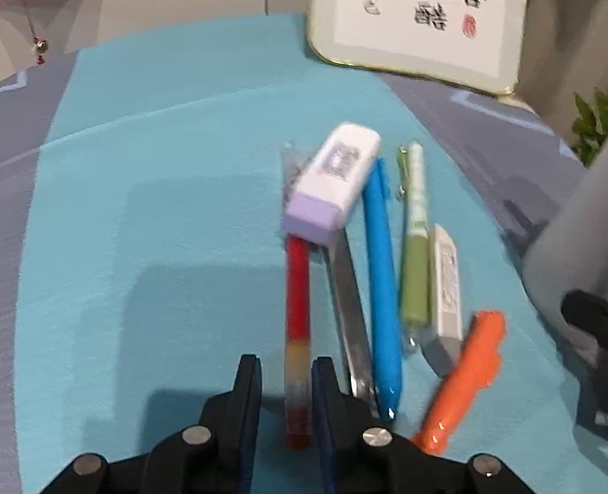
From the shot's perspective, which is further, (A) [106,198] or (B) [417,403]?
(A) [106,198]

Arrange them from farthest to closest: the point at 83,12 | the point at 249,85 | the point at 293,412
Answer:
the point at 83,12, the point at 249,85, the point at 293,412

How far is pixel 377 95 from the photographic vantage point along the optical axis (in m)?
0.241

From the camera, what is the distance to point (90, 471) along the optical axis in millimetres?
56

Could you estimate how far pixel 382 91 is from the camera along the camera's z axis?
246 millimetres

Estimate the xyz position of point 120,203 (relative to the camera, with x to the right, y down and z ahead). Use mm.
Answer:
(-92, -24, 165)

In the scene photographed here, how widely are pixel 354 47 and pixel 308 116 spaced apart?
9.6 centimetres

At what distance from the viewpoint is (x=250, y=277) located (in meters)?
0.147

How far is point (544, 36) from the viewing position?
1.925ft

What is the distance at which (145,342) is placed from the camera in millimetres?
125

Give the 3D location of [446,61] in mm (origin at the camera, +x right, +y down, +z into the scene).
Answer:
(121, -159, 259)

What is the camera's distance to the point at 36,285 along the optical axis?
0.134m

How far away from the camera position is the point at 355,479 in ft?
0.220

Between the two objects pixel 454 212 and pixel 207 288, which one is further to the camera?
pixel 454 212

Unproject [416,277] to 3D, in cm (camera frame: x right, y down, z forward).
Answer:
(4.6, 1.2, 14.2)

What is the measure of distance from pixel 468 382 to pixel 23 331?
0.605 feet

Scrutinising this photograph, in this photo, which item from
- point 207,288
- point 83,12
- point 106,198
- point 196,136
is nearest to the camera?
point 207,288

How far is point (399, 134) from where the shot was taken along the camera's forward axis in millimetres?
215

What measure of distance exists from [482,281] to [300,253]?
0.284 feet

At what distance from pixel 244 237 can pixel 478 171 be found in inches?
5.89

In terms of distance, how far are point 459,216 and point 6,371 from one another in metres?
0.231

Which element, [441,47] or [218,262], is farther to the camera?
[441,47]

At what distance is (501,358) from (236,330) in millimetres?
111
